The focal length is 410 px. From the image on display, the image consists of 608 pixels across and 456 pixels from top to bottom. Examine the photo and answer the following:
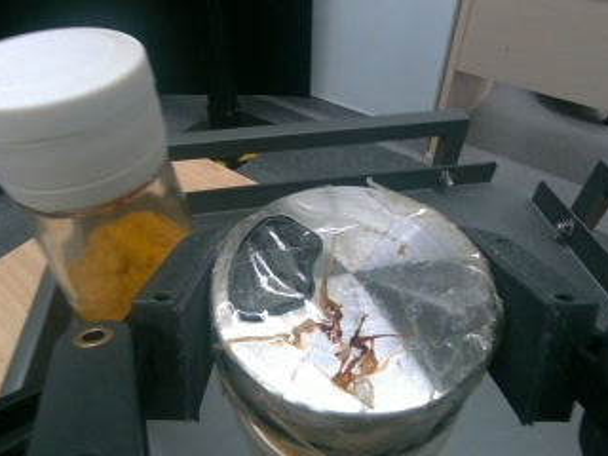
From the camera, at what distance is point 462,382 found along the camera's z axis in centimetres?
6.8

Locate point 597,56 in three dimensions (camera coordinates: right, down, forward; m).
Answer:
(0.834, -0.489, 1.161)

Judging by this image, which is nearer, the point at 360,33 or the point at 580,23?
the point at 580,23

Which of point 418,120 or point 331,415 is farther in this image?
point 418,120

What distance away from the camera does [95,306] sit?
163mm

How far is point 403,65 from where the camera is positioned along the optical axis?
163.0 cm

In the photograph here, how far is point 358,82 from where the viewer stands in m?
1.800

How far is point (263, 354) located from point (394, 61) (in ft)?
5.757

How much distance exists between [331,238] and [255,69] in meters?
1.555

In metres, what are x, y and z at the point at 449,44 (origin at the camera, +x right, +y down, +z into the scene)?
(0.521, -0.657, 1.471)

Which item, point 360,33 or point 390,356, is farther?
point 360,33

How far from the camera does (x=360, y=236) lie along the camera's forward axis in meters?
0.086

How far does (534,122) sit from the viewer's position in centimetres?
182.5

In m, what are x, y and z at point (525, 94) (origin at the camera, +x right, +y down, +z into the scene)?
(1.088, -0.658, 2.015)

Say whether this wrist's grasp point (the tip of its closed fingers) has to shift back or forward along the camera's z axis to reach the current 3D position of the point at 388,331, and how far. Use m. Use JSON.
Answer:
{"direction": "back", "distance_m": 0.039}

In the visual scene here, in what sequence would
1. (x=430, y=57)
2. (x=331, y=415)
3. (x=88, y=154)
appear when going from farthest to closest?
(x=430, y=57)
(x=88, y=154)
(x=331, y=415)

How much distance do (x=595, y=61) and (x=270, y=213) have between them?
1.449 metres

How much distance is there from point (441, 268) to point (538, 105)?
2.219 m

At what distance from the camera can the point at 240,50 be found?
1.461 meters

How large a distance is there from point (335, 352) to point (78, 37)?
0.133 m

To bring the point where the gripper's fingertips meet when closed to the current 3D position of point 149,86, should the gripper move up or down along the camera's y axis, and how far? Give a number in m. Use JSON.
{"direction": "up", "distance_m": 0.051}

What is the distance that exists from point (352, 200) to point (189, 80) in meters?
1.499

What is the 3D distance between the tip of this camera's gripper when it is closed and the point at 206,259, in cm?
4.0

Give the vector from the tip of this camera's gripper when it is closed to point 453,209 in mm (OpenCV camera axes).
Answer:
(94, -19, 173)

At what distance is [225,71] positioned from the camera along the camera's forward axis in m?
1.368

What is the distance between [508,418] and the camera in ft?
0.588

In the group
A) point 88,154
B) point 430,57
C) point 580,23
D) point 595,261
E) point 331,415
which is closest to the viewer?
point 331,415
